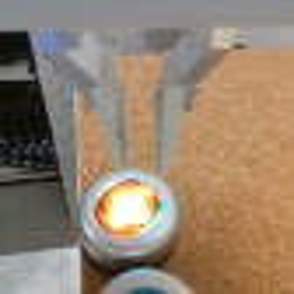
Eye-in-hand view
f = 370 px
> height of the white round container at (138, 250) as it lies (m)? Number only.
0.041
